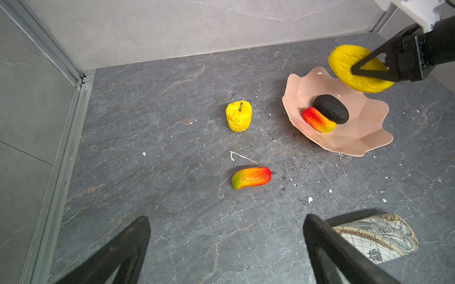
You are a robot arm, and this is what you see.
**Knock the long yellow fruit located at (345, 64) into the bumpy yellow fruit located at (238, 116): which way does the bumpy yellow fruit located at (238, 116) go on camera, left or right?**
left

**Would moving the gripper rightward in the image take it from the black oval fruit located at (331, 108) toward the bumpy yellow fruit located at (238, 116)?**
no

